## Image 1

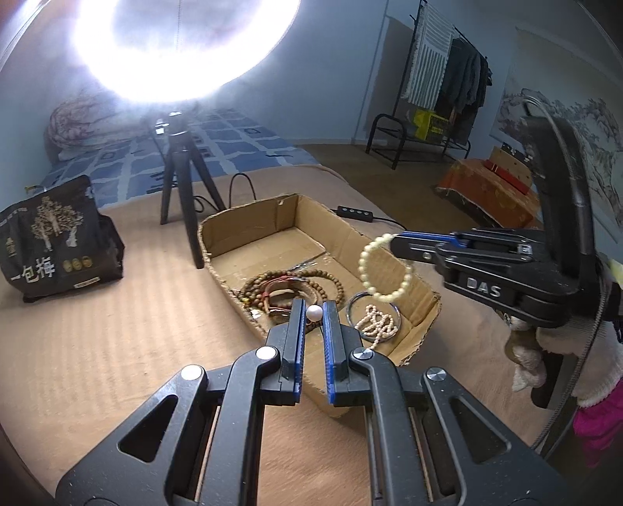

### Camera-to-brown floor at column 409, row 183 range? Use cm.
157.0 cm.

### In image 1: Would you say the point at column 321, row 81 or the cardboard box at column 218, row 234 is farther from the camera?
The point at column 321, row 81.

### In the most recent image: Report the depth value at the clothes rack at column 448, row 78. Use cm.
148.3 cm.

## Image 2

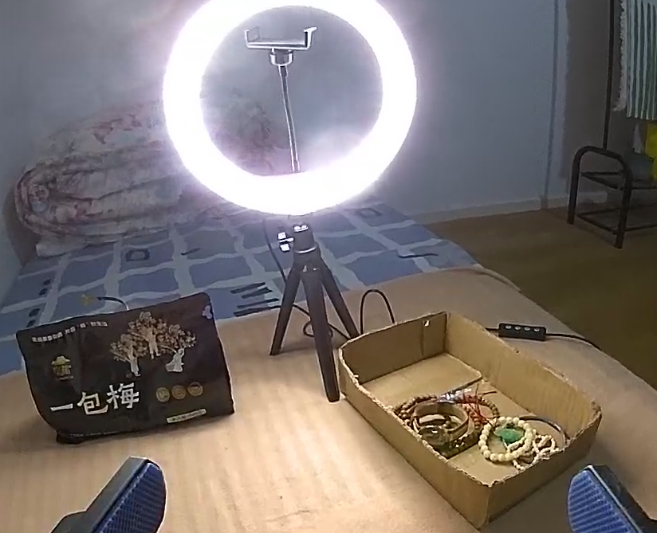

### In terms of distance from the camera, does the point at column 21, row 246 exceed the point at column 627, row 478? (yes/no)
Yes.

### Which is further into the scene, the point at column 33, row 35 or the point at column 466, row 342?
The point at column 33, row 35.

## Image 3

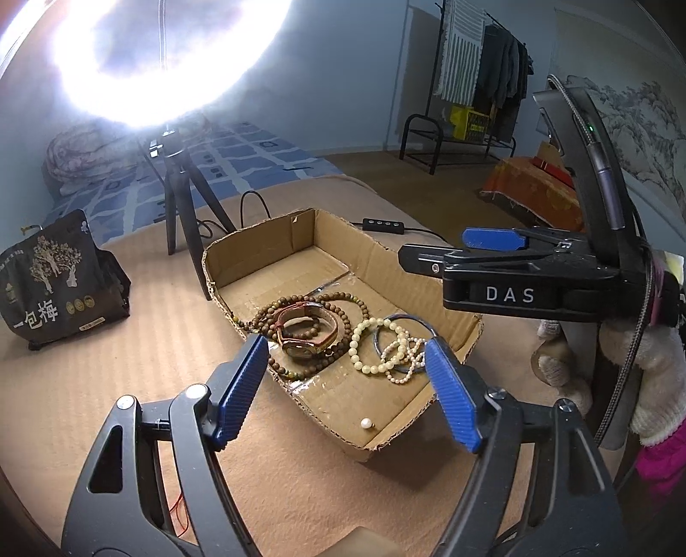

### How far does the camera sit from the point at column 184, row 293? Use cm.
29.5 cm.

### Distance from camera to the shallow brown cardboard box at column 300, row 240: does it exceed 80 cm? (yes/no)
No.

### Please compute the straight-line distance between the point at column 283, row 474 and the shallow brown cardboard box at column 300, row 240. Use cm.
28.8 cm.

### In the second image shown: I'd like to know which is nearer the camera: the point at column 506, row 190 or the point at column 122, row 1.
The point at column 122, row 1.

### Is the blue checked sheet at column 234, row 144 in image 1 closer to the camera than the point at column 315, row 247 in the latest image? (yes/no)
No.

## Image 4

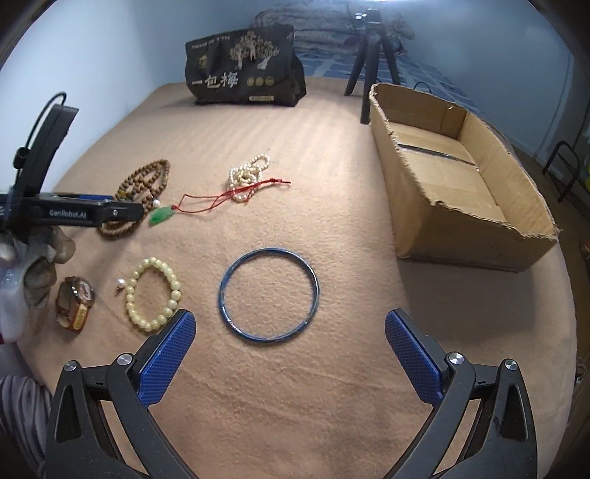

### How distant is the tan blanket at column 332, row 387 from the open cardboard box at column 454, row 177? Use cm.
25.7 cm.

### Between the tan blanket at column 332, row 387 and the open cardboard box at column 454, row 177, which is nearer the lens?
The tan blanket.

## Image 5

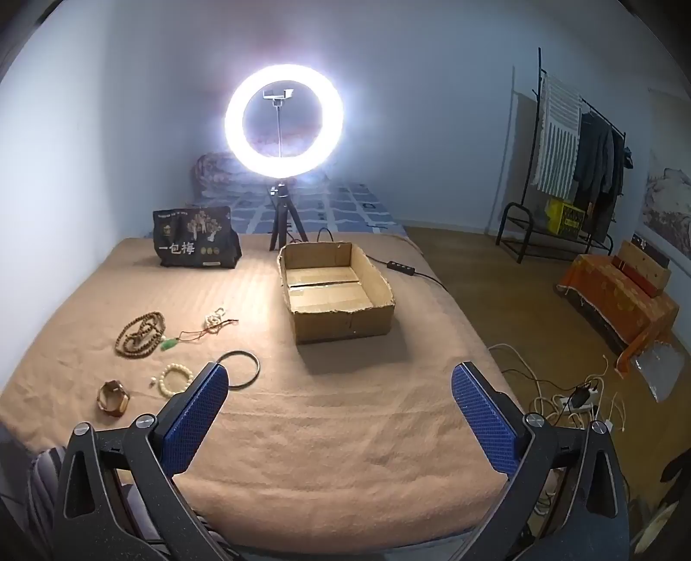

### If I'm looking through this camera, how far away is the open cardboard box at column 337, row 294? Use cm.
53.3 cm.

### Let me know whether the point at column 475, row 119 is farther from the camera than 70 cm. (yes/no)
Yes.

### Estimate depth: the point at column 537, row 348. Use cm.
87.5 cm.

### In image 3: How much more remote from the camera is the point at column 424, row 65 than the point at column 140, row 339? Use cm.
141.3 cm.

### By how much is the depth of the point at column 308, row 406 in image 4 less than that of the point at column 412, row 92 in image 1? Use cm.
136.5 cm.

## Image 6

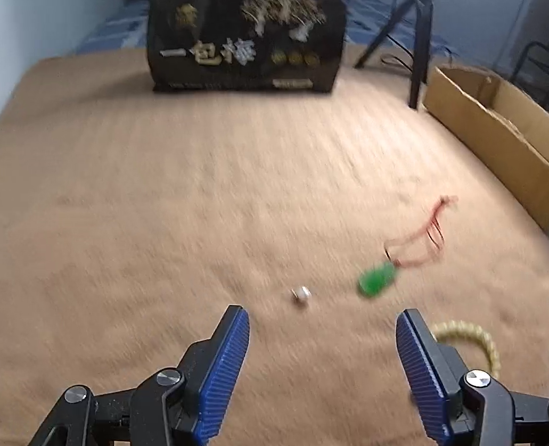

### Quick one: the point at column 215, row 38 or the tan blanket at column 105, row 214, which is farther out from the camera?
The point at column 215, row 38.

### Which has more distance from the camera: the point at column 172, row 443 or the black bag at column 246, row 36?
The black bag at column 246, row 36.

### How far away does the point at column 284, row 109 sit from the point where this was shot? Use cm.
35.8 cm.

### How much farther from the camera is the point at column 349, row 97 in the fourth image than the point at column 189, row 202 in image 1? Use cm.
8.4 cm.

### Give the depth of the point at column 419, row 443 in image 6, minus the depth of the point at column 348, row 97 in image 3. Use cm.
-141.1 cm.

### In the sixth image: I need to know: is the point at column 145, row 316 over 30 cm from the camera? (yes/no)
No.

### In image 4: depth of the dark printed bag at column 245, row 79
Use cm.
31.6 cm.

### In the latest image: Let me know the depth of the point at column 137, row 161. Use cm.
28.2 cm.

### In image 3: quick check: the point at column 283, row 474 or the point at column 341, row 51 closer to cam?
The point at column 283, row 474.

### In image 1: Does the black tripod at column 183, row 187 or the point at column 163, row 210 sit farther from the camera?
The point at column 163, row 210.

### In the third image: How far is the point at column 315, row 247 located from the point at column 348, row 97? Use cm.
166.6 cm.

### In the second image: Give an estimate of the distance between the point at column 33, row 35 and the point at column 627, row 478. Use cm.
185.3 cm.

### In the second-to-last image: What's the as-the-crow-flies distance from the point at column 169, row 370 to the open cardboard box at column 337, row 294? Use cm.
34.5 cm.

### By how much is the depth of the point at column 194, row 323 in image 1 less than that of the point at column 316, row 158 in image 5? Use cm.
28.5 cm.

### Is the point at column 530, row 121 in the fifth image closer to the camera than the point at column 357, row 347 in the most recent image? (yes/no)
No.

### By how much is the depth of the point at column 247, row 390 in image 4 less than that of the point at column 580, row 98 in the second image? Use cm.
200.5 cm.

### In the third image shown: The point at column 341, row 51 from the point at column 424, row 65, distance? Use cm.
83.2 cm.

